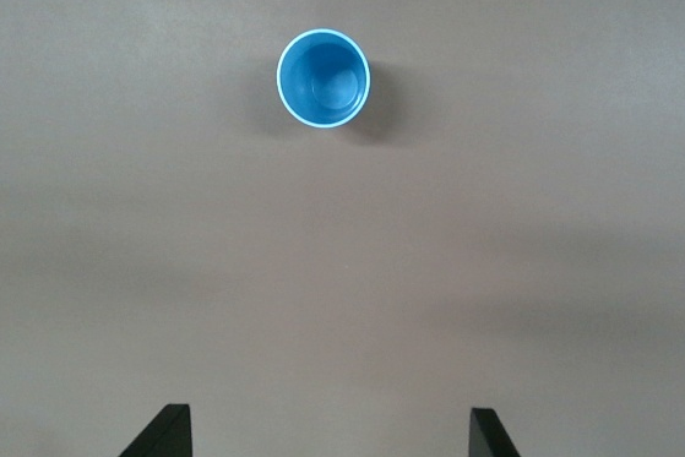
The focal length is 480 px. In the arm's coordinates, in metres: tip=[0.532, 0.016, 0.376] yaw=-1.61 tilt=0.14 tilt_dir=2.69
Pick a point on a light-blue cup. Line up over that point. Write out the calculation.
Light-blue cup: pixel (322, 76)
Going straight down, the gripper lands at: (372, 214)
Error right in the picture ≈ -0.050 m
Error up in the picture ≈ 0.146 m
Picture right, in the arm's axes = (cos(yaw), sin(yaw)) = (cos(-1.61), sin(-1.61)) = (-0.039, -0.999)
Picture up, in the arm's axes = (-sin(yaw), cos(yaw)) = (0.999, -0.039)
Move = error right × picture right + error up × picture up = -0.050 × (-0.039, -0.999) + 0.146 × (0.999, -0.039) = (0.148, 0.044) m
Goal = tip + move = (0.532, 0.016) + (0.148, 0.044) = (0.680, 0.060) m
Distance to move = √(0.148² + 0.044²) = 0.154 m
Lined up before the move (within 0.02 m)? 0.154 ≥ 0.02, so no
